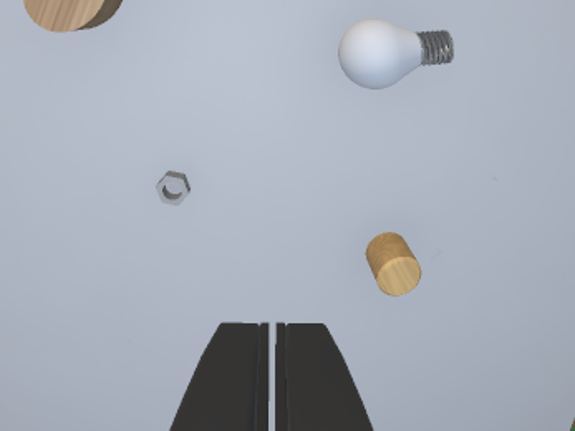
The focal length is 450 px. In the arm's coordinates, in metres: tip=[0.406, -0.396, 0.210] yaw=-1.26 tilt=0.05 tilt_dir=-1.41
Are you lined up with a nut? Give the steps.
Nut: pixel (168, 194)
Where the gripper would land: (259, 142)
Offset right in the picture ≈ -0.040 m
Offset up in the picture ≈ -0.023 m
Picture right, in the arm's axes = (cos(yaw), sin(yaw)) = (cos(-1.26), sin(-1.26)) = (0.306, -0.952)
Picture up, in the arm's axes = (-sin(yaw), cos(yaw)) = (0.952, 0.306)
Move = offset right * picture right + offset up * picture up = -0.040 * (0.306, -0.952) + (-0.023) * (0.952, 0.306) = (-0.034, 0.031) m
Goal = tip + move = (0.406, -0.396) + (-0.034, 0.031) = (0.372, -0.365) m
Length of the move = sqrt((-0.034)^2 + 0.031^2) = 0.046 m
Lined up (within 0.02 m)? 0.046 >= 0.02, so no
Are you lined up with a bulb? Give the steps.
Bulb: pixel (390, 52)
Where the gripper would land: (259, 142)
Offset right in the picture ≈ 0.045 m
Offset up in the picture ≈ 0.043 m
Picture right, in the arm's axes = (cos(yaw), sin(yaw)) = (cos(-1.26), sin(-1.26)) = (0.306, -0.952)
Picture up, in the arm's axes = (-sin(yaw), cos(yaw)) = (0.952, 0.306)
Move = offset right * picture right + offset up * picture up = 0.045 * (0.306, -0.952) + 0.043 * (0.952, 0.306) = (0.055, -0.030) m
Goal = tip + move = (0.406, -0.396) + (0.055, -0.030) = (0.461, -0.426) m
Length of the move = sqrt(0.055^2 + (-0.030)^2) = 0.063 m
Lined up (within 0.02 m)? 0.063 >= 0.02, so no
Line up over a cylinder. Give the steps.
Cylinder: pixel (393, 264)
Where the gripper would land: (259, 142)
Offset right in the picture ≈ 0.058 m
Offset up in the picture ≈ -0.046 m
Picture right, in the arm's axes = (cos(yaw), sin(yaw)) = (cos(-1.26), sin(-1.26)) = (0.306, -0.952)
Picture up, in the arm's axes = (-sin(yaw), cos(yaw)) = (0.952, 0.306)
Move = offset right * picture right + offset up * picture up = 0.058 * (0.306, -0.952) + (-0.046) * (0.952, 0.306) = (-0.026, -0.069) m
Goal = tip + move = (0.406, -0.396) + (-0.026, -0.069) = (0.380, -0.465) m
Length of the move = sqrt((-0.026)^2 + (-0.069)^2) = 0.074 m
Already lined up (within 0.02 m)? 0.074 >= 0.02, so no
